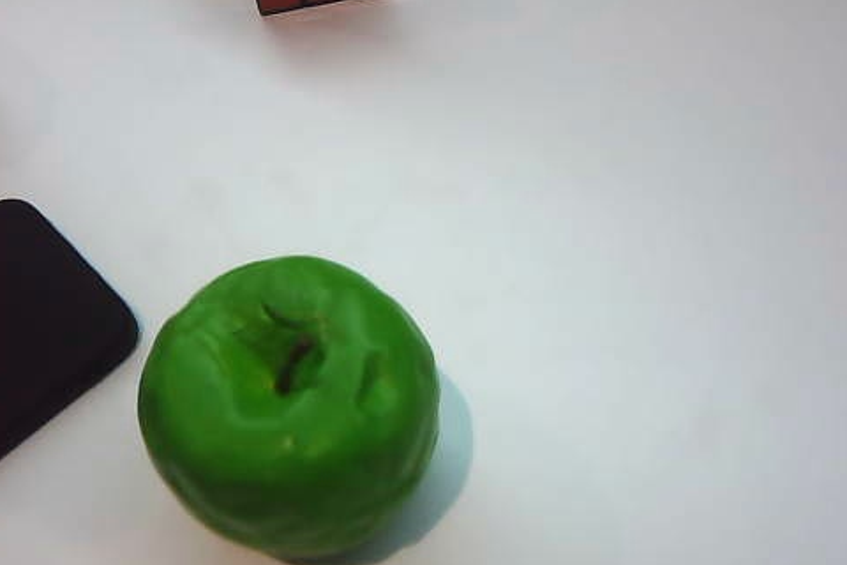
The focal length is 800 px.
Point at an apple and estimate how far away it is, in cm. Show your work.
Location: (288, 408)
Opposite edges: (161, 328), (419, 480)
Size in the image = √((419 − 161)² + (480 − 328)²) = 299 px
True size ≈ 7.9 cm
Depth = focal length × true size / size in the image = 800 × 7.9 / 299 = 21.1 cm
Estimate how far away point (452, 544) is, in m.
0.247
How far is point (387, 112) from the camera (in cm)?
31.5
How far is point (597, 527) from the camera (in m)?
0.248
